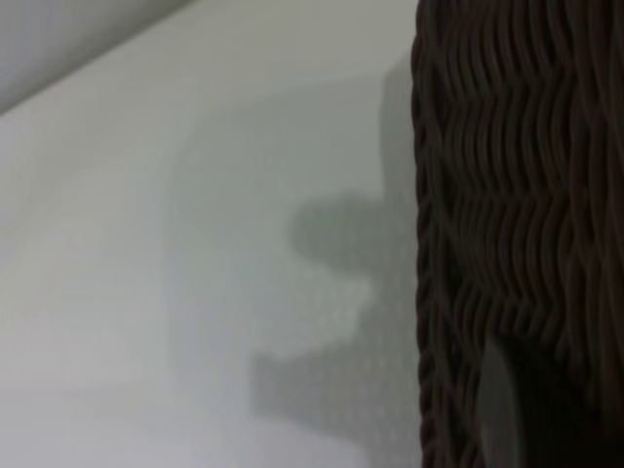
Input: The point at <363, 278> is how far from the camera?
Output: 26.9 cm
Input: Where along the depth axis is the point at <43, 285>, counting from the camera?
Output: 29.0 cm
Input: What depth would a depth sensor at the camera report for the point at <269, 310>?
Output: 27.4 cm
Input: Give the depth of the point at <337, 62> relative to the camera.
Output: 27.8 cm
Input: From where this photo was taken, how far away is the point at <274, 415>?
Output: 27.1 cm
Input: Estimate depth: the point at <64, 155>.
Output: 29.4 cm
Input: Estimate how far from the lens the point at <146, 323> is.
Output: 28.2 cm
